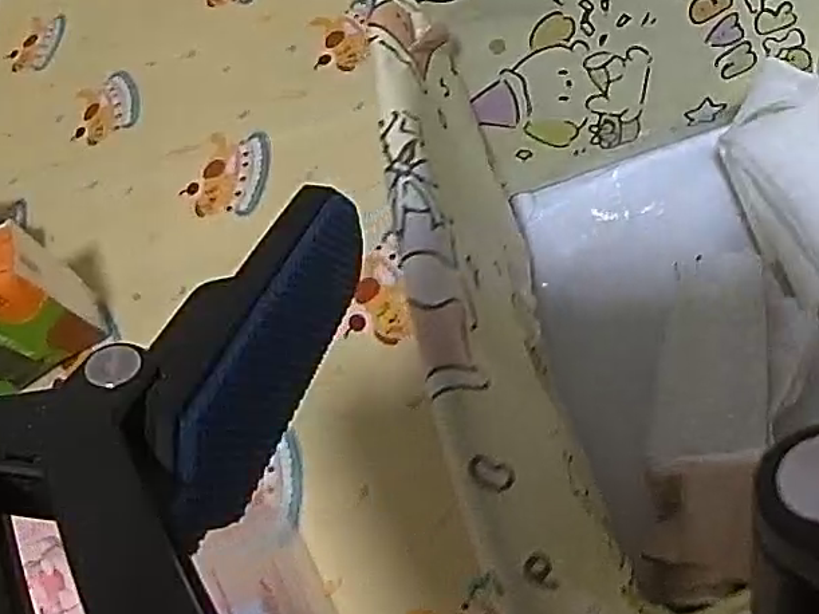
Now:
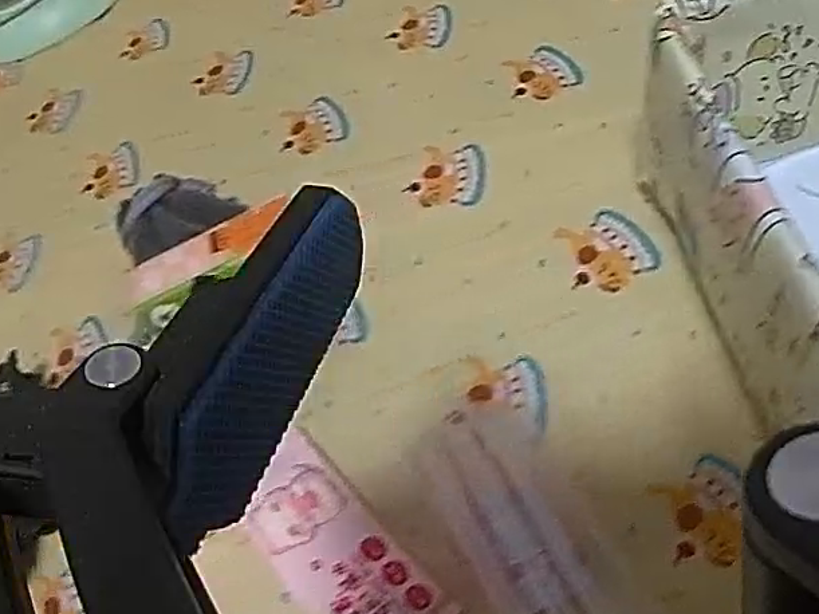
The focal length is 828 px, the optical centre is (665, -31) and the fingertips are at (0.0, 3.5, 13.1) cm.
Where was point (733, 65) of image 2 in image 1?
[511, 57]
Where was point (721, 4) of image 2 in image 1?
out of view
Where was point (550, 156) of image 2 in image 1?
[338, 148]
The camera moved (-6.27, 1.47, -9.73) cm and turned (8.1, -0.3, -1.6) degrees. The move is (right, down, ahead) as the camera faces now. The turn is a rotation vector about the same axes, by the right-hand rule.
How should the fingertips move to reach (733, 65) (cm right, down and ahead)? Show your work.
In image 1: (511, 57)
Lens distortion: small
With the camera's turn undone = (511, 57) rotated by (-8.1, 0.3, 1.6) degrees = (508, 173)
Parallax in x = 508 - 733 = -225 px
Pixels from centre = 508 - 665 = -157 px
Depth = (focal length * move right - pixels from centre * move ahead) / parallax = (828 * (-6.27) - (-157) * (-9.73)) / (-225) = (-5191.56 - 1527.61) / (-225) = -6719.17 / (-225) = 29.9 cm
Right of the camera = (x - centre x) * depth / focal length = (733 - 665) * 29.9 / 828 = 2.5 cm
Down from the camera = (y - centre y) * depth / focal length = (65 - (-31)) * 29.9 / 828 = 3.5 cm
Offset = (right, down, depth) - fingertips = (2.5, 3.5, 29.9) - (0.0, 3.5, 13.1) = (2.5, 0.0, 16.8) cm
Would closing now pinch that exact spot? no
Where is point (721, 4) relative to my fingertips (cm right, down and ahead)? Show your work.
In image 1: out of view, so can't triangulate
Estimated depth: about 28.1 cm
Right of the camera = (x - centre x) * depth / focal length = (721 - 665) * 28.1 / 828 = 1.9 cm
Down from the camera = (y - centre y) * depth / focal length = (4 - (-31)) * 28.1 / 828 = 1.2 cm
Offset = (right, down, depth) - fingertips = (1.9, 1.2, 28.1) - (0.0, 3.5, 13.1) = (1.9, -2.3, 15.0) cm
Would closing now pinch that exact spot? no
